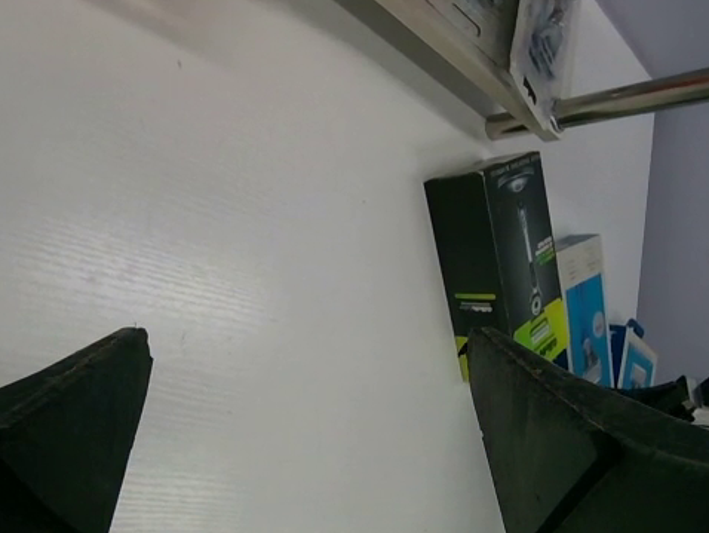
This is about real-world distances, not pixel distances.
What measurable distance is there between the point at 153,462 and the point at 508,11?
1.276 feet

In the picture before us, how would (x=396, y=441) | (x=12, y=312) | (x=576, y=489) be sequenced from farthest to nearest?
(x=396, y=441)
(x=12, y=312)
(x=576, y=489)

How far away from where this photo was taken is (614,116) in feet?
1.55

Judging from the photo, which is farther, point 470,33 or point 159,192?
point 470,33

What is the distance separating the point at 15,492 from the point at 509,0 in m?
0.45

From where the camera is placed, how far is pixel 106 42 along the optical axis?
29.2 centimetres

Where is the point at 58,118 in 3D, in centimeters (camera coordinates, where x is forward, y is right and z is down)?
(27.4, -14.3, -7.2)

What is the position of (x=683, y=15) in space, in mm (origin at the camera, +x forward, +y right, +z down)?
(731, 405, -309)

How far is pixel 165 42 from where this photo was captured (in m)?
0.32

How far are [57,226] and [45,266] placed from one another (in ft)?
0.07

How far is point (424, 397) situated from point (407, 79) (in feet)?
0.83

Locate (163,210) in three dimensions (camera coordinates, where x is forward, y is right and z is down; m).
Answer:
(0.313, -0.104, -0.031)

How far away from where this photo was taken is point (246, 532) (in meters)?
0.35

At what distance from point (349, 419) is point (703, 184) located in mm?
690

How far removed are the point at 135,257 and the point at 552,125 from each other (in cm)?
36.1

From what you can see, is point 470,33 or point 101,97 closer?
point 101,97

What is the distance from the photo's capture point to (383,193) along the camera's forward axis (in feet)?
1.45

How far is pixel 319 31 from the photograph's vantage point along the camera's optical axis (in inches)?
15.61

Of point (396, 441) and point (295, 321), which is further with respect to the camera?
point (396, 441)

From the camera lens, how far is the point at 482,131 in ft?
1.77

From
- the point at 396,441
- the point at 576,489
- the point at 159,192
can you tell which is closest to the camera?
the point at 576,489

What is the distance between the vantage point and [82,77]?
0.28 metres

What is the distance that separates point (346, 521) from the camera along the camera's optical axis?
40.9 cm
